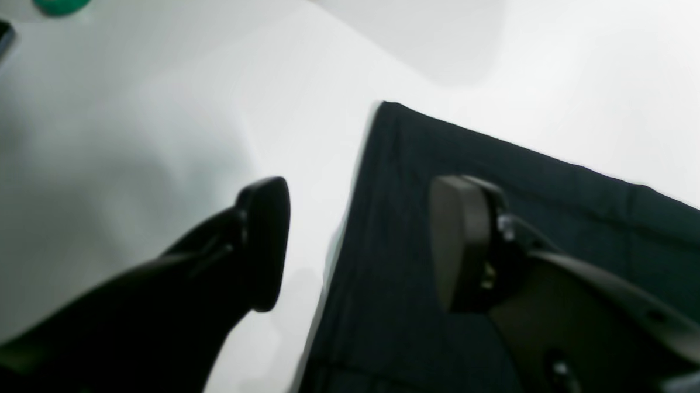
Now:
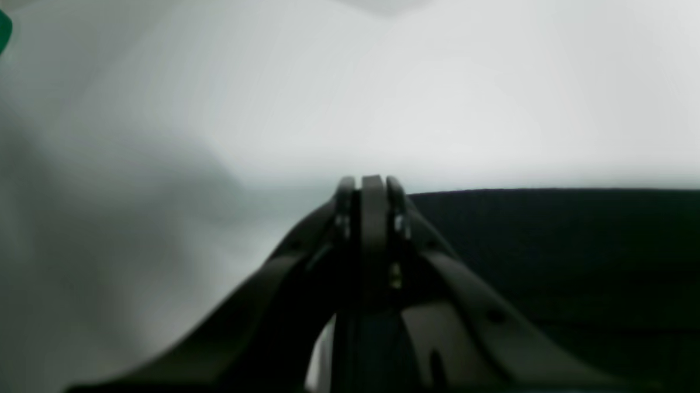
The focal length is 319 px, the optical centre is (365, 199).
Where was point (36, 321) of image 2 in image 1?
[26, 281]
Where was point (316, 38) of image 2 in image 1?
[370, 86]
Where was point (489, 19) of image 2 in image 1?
[522, 108]
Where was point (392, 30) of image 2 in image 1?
[438, 96]
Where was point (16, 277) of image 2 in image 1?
[20, 232]
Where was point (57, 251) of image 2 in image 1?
[72, 217]
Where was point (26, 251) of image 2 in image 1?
[40, 209]
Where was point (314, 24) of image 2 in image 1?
[371, 75]
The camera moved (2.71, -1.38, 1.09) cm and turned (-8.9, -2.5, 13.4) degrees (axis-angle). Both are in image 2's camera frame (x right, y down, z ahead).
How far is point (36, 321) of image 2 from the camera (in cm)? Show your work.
Same point in image 1: (26, 281)
Lens distortion: too large to triangulate
Estimated depth ~ 21.7 cm
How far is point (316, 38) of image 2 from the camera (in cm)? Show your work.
Same point in image 1: (370, 86)
Lens distortion: small
Without the rotation = (370, 86) rotated by (8.9, 2.5, -13.4) degrees = (350, 27)
Shift in x = 350 - 316 = 34 px
Pixels from centre = 350 - 365 = -15 px
Depth = (focal length * move right - pixels from centre * move ahead) / shift = (319 * 2.71 - (-15) * 1.09) / 34 = (864.49 - (-16.35)) / 34 = 880.84 / 34 = 25.9 cm
